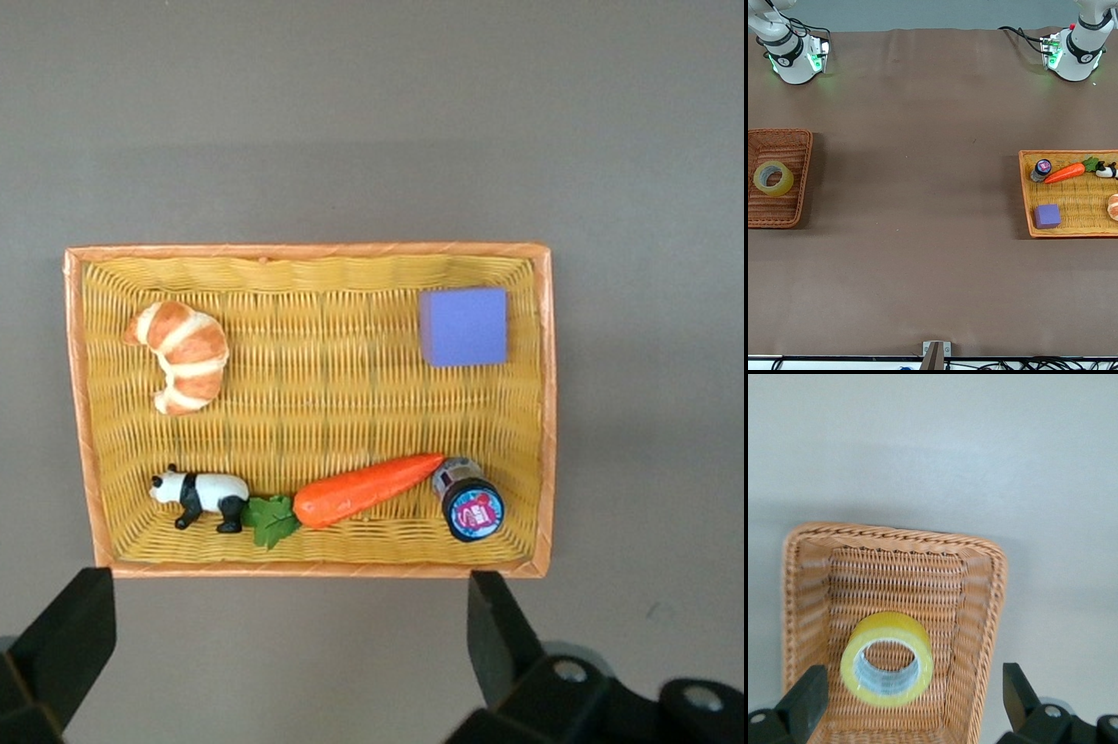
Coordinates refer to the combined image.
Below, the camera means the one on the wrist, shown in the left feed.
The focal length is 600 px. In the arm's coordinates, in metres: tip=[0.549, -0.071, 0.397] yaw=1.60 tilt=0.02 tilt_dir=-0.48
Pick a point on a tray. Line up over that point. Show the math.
Tray: pixel (307, 251)
Going straight down, the gripper lands at: (323, 399)
Offset right in the picture ≈ -0.008 m
Offset up in the picture ≈ 0.129 m
Picture right, in the arm's axes = (cos(yaw), sin(yaw)) = (cos(1.60), sin(1.60)) = (-0.029, 1.000)
Picture up, in the arm's axes = (-sin(yaw), cos(yaw)) = (-1.000, -0.029)
Move = offset right * picture right + offset up * picture up = -0.008 * (-0.029, 1.000) + 0.129 * (-1.000, -0.029) = (-0.129, -0.012) m
Goal = tip + move = (0.549, -0.071) + (-0.129, -0.012) = (0.420, -0.083) m
Length of the move = sqrt((-0.129)^2 + (-0.012)^2) = 0.130 m
Lined up before the move (within 0.02 m)? 0.130 >= 0.02, so no
